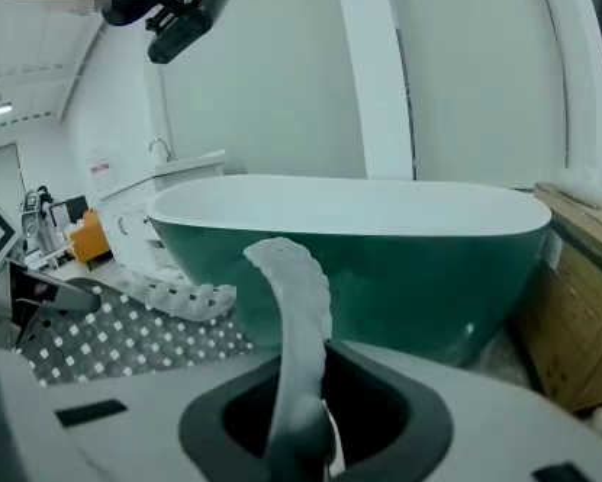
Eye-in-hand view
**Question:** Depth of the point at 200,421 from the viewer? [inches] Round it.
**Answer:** The point at 200,421 sits about 2 inches away.

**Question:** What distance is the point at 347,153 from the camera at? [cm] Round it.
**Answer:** Roughly 108 centimeters.

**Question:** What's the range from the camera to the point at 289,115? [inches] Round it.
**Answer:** 45 inches, roughly.

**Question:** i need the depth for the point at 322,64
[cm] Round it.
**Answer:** Somewhere near 94 centimeters.

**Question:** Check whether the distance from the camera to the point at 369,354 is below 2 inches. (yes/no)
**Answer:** no

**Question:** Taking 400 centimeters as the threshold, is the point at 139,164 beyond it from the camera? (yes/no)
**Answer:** no

